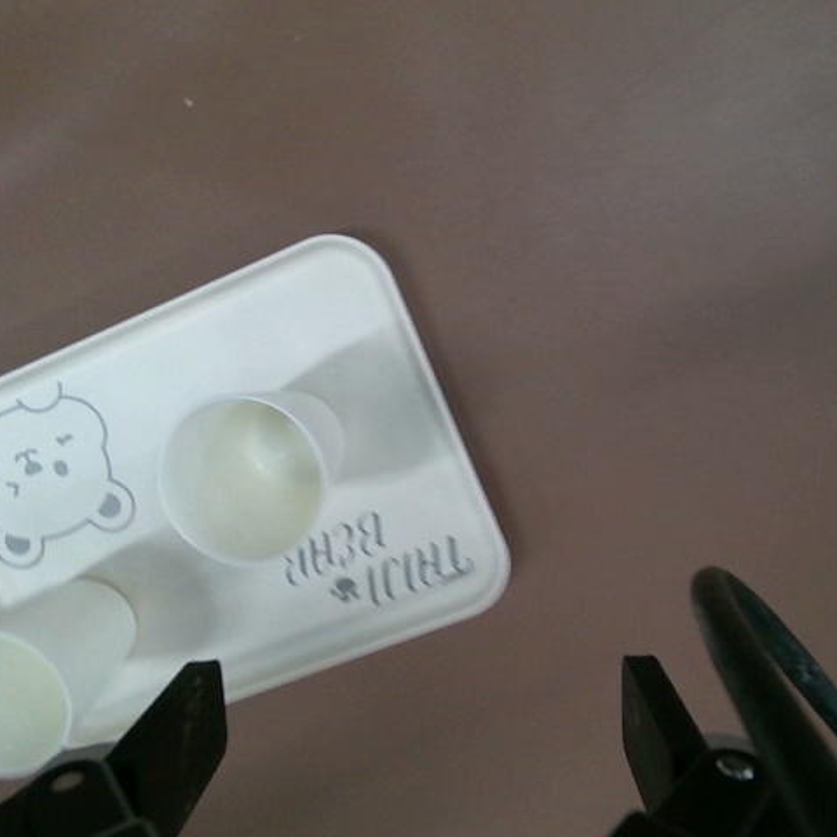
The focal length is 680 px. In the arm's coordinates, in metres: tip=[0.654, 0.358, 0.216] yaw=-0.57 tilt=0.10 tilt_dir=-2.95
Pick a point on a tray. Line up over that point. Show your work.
Tray: at (30, 478)
Going straight down, the gripper lands at: (470, 461)
Offset right in the picture ≈ -0.255 m
Offset up in the picture ≈ -0.013 m
Picture right, in the arm's axes = (cos(yaw), sin(yaw)) = (cos(-0.57), sin(-0.57)) = (0.842, -0.540)
Picture up, in the arm's axes = (-sin(yaw), cos(yaw)) = (0.540, 0.842)
Move = offset right × picture right + offset up × picture up = -0.255 × (0.842, -0.540) + (-0.013) × (0.540, 0.842) = (-0.222, 0.127) m
Goal = tip + move = (0.654, 0.358) + (-0.222, 0.127) = (0.432, 0.485) m
Distance to move = √((-0.222)² + 0.127²) = 0.256 m
Lined up before moving (within 0.02 m)? 0.256 ≥ 0.02, so no
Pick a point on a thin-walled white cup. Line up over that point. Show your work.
Thin-walled white cup: at (2, 687)
Going straight down, the gripper lands at: (470, 461)
Offset right in the picture ≈ -0.235 m
Offset up in the picture ≈ -0.104 m
Picture right, in the arm's axes = (cos(yaw), sin(yaw)) = (cos(-0.57), sin(-0.57)) = (0.842, -0.540)
Picture up, in the arm's axes = (-sin(yaw), cos(yaw)) = (0.540, 0.842)
Move = offset right × picture right + offset up × picture up = -0.235 × (0.842, -0.540) + (-0.104) × (0.540, 0.842) = (-0.254, 0.039) m
Goal = tip + move = (0.654, 0.358) + (-0.254, 0.039) = (0.400, 0.397) m
Distance to move = √((-0.254)² + 0.039²) = 0.257 m
Lined up before moving (within 0.02 m)? 0.257 ≥ 0.02, so no
